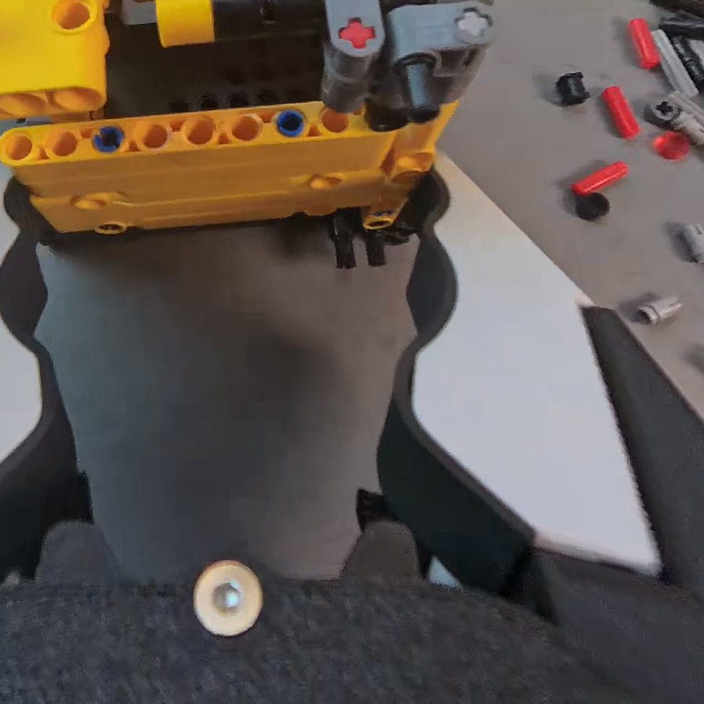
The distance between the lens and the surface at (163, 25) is 8.0 cm.
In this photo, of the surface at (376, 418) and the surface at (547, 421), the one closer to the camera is the surface at (547, 421).
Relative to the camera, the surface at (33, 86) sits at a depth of 7.5 cm.
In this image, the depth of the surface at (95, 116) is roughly 11.1 cm.
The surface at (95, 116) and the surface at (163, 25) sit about 4.0 cm from each other.
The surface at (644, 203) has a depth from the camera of 18.7 cm.
